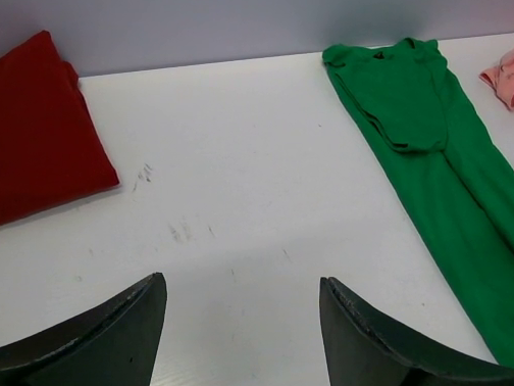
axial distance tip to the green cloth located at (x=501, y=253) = 21.2 centimetres
